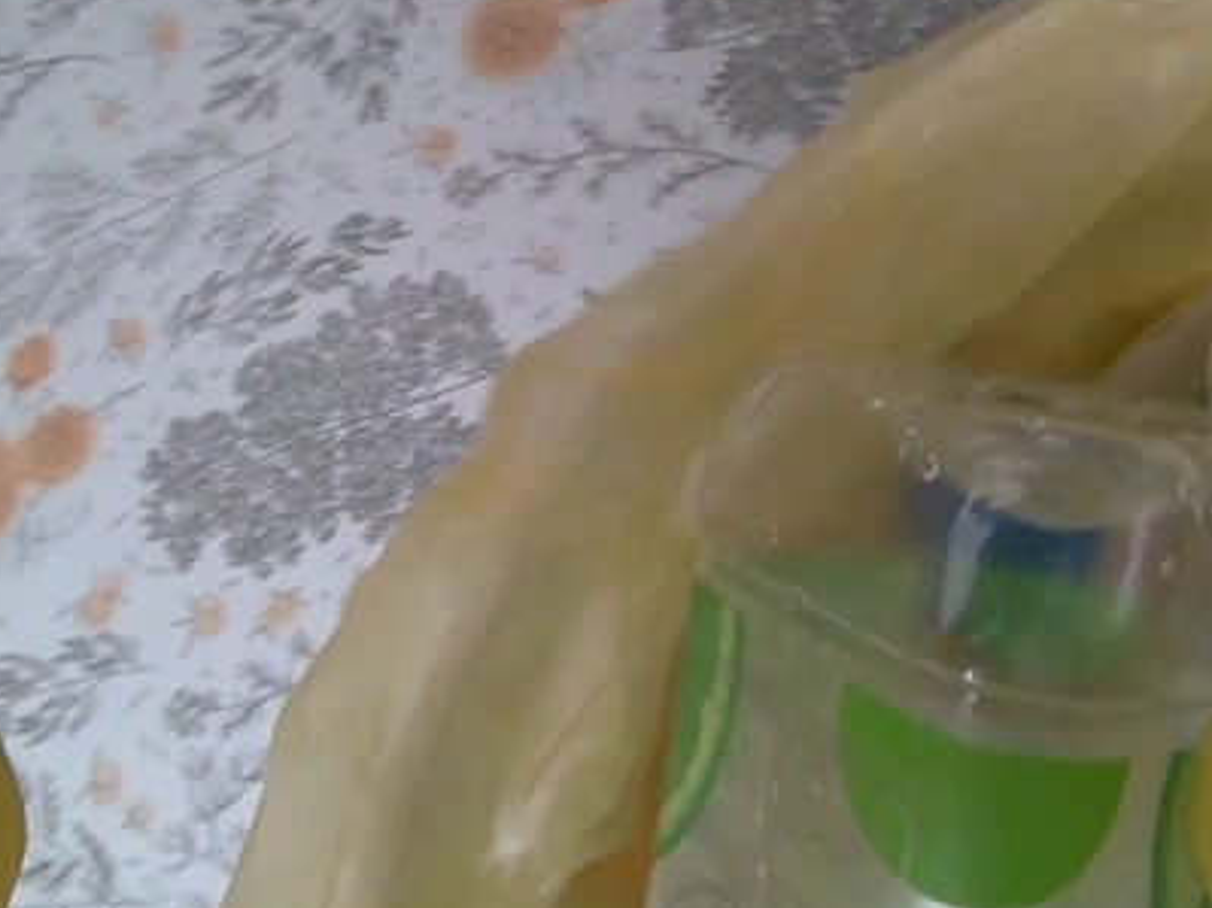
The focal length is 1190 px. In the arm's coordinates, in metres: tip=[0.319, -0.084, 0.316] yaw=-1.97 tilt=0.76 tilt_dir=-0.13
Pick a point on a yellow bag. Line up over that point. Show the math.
Yellow bag: at (1073, 165)
Going straight down, the gripper lands at: (832, 686)
Offset right in the picture ≈ 0.045 m
Offset up in the picture ≈ 0.056 m
Picture right, in the arm's axes = (cos(yaw), sin(yaw)) = (cos(-1.97), sin(-1.97)) = (-0.389, -0.921)
Picture up, in the arm's axes = (-sin(yaw), cos(yaw)) = (0.921, -0.389)
Move = offset right × picture right + offset up × picture up = 0.045 × (-0.389, -0.921) + 0.056 × (0.921, -0.389) = (0.034, -0.063) m
Goal = tip + move = (0.319, -0.084) + (0.034, -0.063) = (0.353, -0.147) m
Distance to move = √(0.034² + (-0.063)²) = 0.072 m
Lined up before moving (within 0.02 m)? 0.072 ≥ 0.02, so no
